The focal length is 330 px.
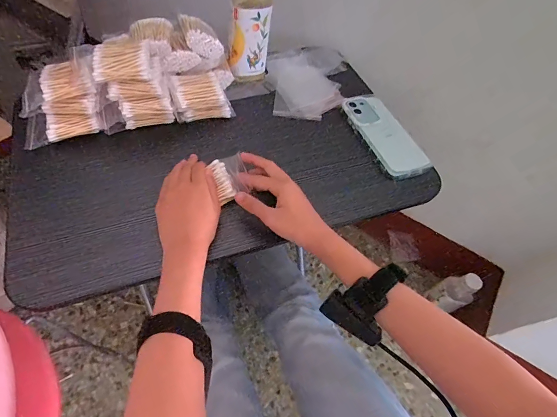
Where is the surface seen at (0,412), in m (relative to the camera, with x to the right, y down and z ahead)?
(-0.227, 0.166, 0.246)

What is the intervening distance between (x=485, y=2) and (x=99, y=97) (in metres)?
0.514

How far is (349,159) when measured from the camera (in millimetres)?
536

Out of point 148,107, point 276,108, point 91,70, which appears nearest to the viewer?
point 91,70

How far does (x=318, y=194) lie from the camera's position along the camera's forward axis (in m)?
0.572

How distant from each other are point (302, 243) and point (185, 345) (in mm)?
173

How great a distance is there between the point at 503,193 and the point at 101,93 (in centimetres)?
70.9

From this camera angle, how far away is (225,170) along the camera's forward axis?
436mm

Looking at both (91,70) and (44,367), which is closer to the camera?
(44,367)

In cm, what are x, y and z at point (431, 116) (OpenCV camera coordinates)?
(28.7, -17.6, 66.2)

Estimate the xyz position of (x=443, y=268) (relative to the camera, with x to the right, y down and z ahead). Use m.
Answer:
(0.414, 0.154, 0.888)

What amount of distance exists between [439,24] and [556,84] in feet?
0.585

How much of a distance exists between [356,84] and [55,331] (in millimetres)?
852

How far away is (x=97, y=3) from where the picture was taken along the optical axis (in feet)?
3.359

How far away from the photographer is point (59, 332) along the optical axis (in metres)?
0.735

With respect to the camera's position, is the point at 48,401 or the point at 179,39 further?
the point at 179,39

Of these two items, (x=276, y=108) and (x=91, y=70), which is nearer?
(x=91, y=70)

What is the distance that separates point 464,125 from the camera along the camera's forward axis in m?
0.609

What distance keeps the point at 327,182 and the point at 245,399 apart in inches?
14.21

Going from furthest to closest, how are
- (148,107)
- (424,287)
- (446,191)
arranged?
(424,287) → (446,191) → (148,107)

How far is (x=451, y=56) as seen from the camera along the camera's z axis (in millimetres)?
533

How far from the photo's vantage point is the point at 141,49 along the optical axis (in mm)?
416

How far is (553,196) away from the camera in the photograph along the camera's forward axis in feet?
1.974
